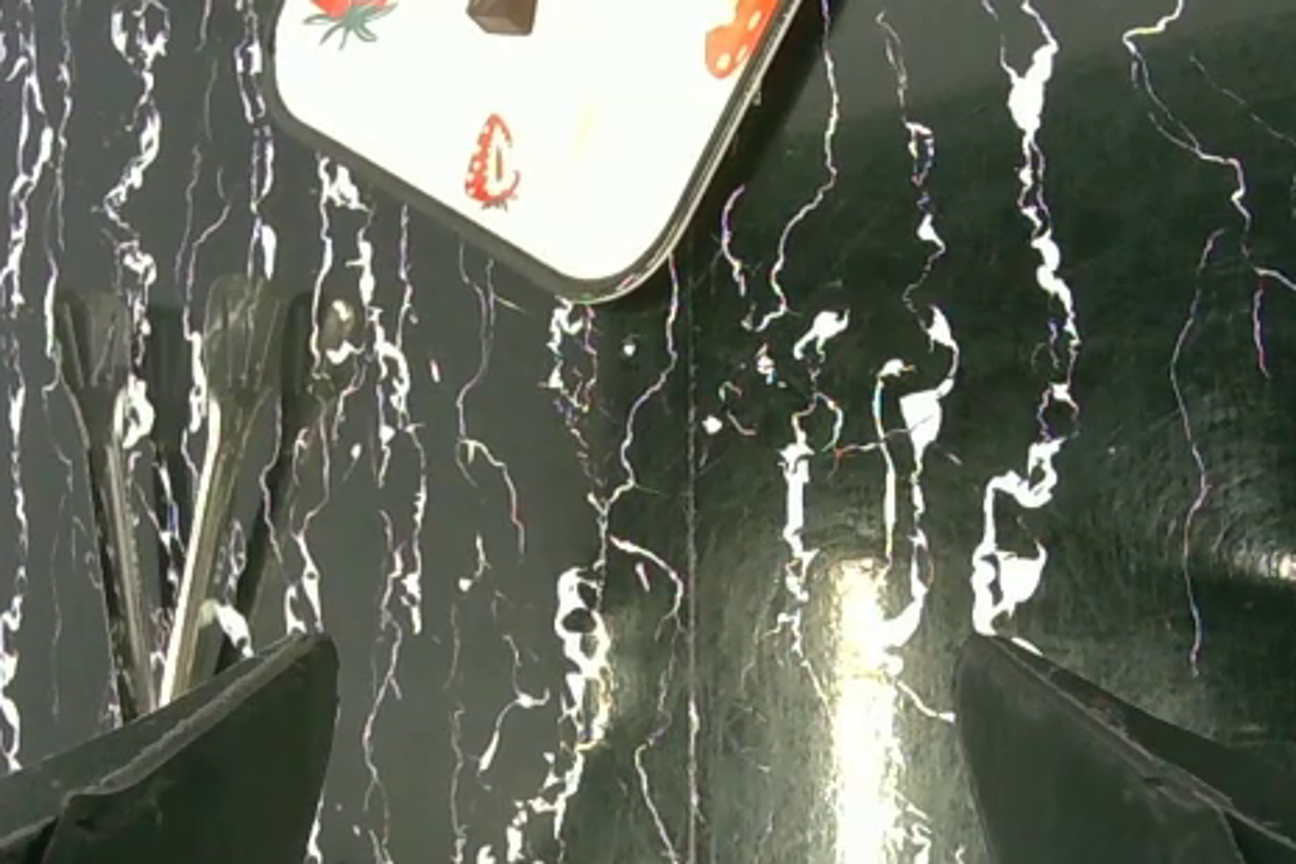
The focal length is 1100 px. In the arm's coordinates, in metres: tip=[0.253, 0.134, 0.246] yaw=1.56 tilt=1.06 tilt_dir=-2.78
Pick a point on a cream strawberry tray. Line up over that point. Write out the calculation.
Cream strawberry tray: pixel (528, 26)
Where the gripper would land: (1052, 624)
Gap right in the image ≈ -0.197 m
Gap up in the image ≈ 0.247 m
Image right, in the arm's axes = (cos(yaw), sin(yaw)) = (cos(1.56), sin(1.56)) = (0.011, 1.000)
Image up, in the arm's axes = (-sin(yaw), cos(yaw)) = (-1.000, 0.011)
Move = gap right × image right + gap up × image up = -0.197 × (0.011, 1.000) + 0.247 × (-1.000, 0.011) = (-0.249, -0.194) m
Goal = tip + move = (0.253, 0.134) + (-0.249, -0.194) = (0.004, -0.060) m
Length of the move = √((-0.249)² + (-0.194)²) = 0.316 m
Already lined up (within 0.02 m)? 0.316 ≥ 0.02, so no
